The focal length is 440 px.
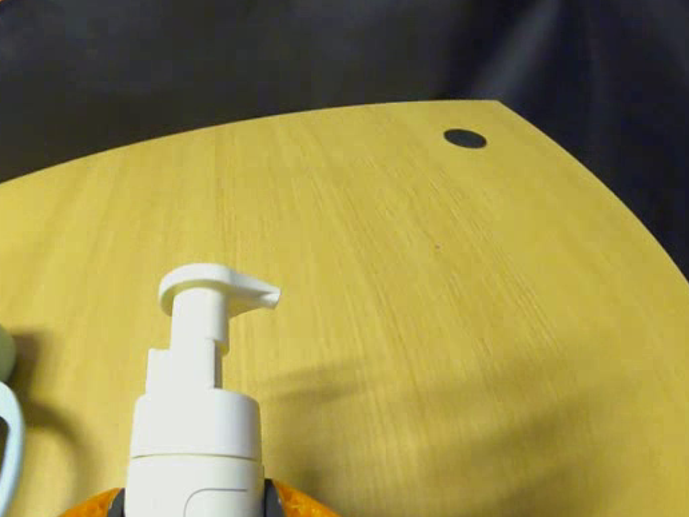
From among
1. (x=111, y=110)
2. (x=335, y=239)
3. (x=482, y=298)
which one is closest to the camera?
(x=482, y=298)

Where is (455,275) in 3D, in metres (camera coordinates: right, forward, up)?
(0.092, 0.343, -0.013)

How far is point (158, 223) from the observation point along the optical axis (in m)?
0.413

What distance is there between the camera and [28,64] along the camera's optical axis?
47.5cm

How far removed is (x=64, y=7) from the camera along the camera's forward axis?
17.12 inches

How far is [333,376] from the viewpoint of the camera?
27.0 cm

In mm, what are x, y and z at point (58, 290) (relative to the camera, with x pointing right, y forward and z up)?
(-268, 338, -29)

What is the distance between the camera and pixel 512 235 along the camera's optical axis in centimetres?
38.4

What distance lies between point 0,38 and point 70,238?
16.90 inches

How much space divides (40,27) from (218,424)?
690 mm

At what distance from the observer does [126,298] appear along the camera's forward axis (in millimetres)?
327

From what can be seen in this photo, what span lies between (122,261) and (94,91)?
0.399 metres

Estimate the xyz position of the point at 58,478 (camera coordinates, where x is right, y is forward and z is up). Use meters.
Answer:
(-0.173, 0.192, -0.160)

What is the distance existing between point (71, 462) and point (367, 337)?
0.225 meters

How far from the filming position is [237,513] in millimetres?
101

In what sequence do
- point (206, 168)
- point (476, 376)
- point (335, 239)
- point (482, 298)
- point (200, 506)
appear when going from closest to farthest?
point (200, 506) → point (476, 376) → point (482, 298) → point (335, 239) → point (206, 168)

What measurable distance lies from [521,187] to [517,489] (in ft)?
1.148

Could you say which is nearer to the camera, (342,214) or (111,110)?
(342,214)

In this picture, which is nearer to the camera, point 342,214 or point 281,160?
point 342,214

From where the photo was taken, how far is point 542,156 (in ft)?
1.680

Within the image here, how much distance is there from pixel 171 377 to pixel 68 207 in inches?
18.00

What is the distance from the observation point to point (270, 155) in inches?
20.30

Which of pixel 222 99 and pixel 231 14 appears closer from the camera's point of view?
pixel 231 14
